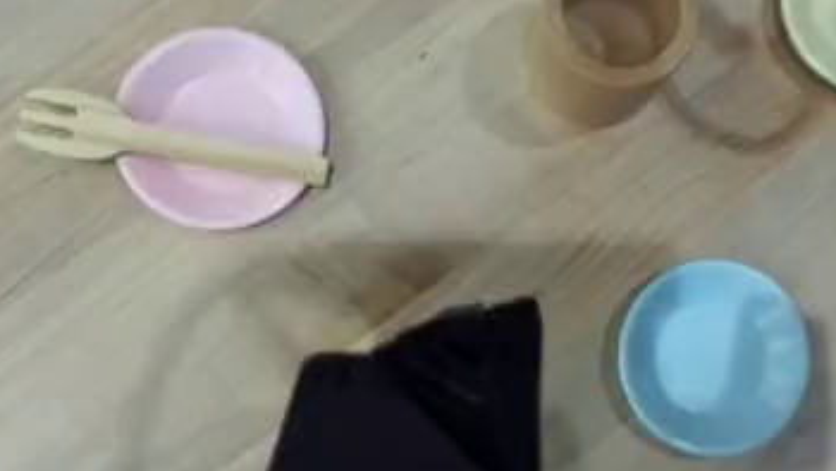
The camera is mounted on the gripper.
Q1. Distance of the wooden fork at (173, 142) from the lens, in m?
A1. 0.327 m, roughly.

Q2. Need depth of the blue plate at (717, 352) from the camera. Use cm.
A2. About 35.8 cm from the camera.

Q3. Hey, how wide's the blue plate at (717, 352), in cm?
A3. Somewhere near 8.0 cm.

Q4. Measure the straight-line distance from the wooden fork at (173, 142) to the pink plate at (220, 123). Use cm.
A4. Somewhere around 2.2 cm.

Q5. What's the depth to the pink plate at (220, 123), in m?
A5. The camera is 0.342 m from the pink plate at (220, 123).

